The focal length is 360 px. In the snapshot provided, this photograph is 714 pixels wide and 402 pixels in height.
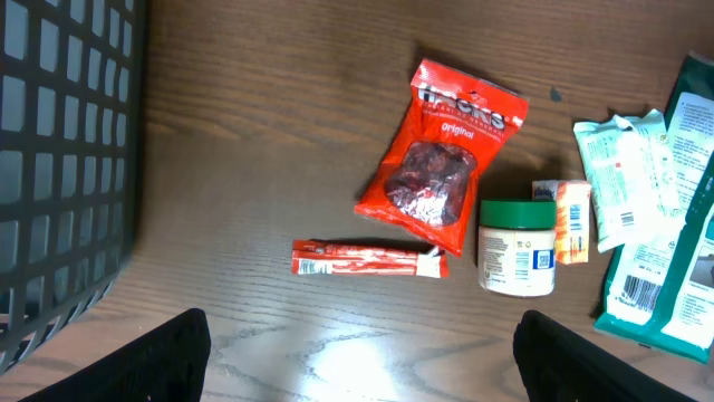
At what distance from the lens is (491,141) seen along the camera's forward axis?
330 millimetres

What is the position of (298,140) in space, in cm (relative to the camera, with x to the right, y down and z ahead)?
(-6.0, -5.9, 35.2)

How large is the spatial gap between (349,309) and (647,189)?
32.6cm

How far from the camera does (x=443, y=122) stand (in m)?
0.330

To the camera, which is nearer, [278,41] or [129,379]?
[129,379]

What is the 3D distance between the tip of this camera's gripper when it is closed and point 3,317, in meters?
0.209

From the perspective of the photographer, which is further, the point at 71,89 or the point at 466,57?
the point at 466,57

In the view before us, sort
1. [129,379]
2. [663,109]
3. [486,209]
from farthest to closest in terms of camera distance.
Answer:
[663,109]
[486,209]
[129,379]

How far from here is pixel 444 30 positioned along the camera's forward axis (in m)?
0.354

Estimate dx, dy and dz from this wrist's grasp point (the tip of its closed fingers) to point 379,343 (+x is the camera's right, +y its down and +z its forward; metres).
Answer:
(0.021, 0.112, 0.277)

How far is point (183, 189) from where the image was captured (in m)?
0.347

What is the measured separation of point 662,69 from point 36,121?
52.8 centimetres

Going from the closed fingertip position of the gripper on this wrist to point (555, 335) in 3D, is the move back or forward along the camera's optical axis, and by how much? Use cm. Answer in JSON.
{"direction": "back", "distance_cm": 1.8}

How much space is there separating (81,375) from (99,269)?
0.261 meters

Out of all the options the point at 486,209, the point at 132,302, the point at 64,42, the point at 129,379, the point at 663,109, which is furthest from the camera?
the point at 663,109

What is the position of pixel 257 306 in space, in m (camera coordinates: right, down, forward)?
(-0.102, 0.105, 0.360)

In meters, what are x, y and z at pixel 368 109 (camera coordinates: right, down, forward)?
(0.009, -0.089, 0.355)

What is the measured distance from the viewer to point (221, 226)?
0.352m

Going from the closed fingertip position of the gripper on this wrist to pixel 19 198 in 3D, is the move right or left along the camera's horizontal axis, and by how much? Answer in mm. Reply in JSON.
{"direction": "left", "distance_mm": 176}

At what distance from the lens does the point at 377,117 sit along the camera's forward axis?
356mm

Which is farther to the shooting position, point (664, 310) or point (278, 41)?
point (664, 310)

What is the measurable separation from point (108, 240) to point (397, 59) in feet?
0.980

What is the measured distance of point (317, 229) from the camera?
0.359m

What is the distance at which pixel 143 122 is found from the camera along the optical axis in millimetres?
340

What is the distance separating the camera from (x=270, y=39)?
34.4 centimetres

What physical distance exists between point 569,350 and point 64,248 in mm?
277

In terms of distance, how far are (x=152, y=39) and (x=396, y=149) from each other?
0.251 meters
